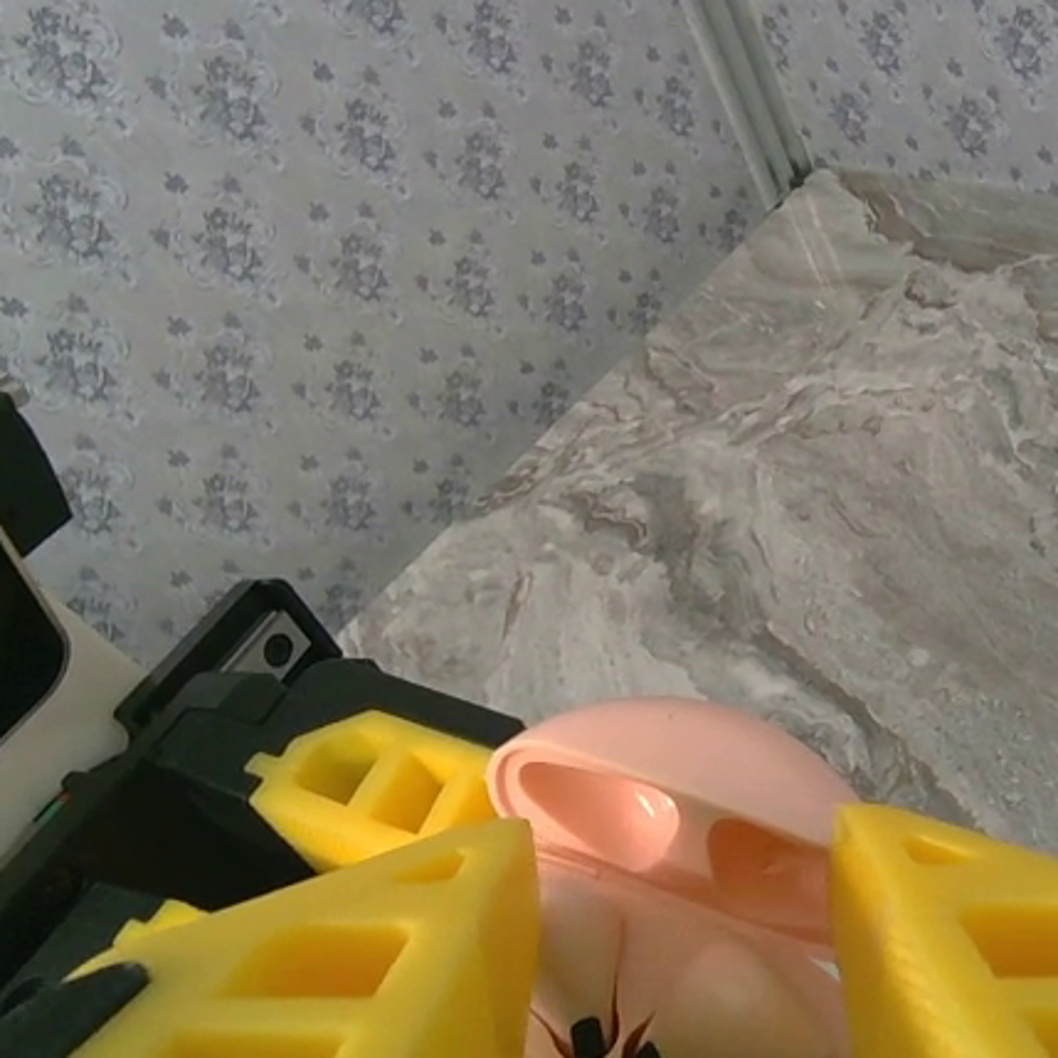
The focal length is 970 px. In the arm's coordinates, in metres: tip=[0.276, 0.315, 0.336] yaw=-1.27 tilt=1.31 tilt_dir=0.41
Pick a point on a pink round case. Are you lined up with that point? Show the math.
Pink round case: pixel (681, 812)
Going straight down, the gripper lands at: (719, 896)
Gap right in the picture ≈ -0.001 m
Gap up in the picture ≈ 0.006 m
Picture right, in the arm's axes = (cos(yaw), sin(yaw)) = (cos(-1.27), sin(-1.27)) = (0.296, -0.955)
Picture up, in the arm's axes = (-sin(yaw), cos(yaw)) = (0.955, 0.296)
Move = gap right × picture right + gap up × picture up = -0.001 × (0.296, -0.955) + 0.006 × (0.955, 0.296) = (0.005, 0.003) m
Target = tip + move = (0.276, 0.315) + (0.005, 0.003) = (0.281, 0.318) m
Length of the move = √(0.005² + 0.003²) = 0.006 m
Lined up (within 0.02 m)? 0.006 < 0.02, so yes
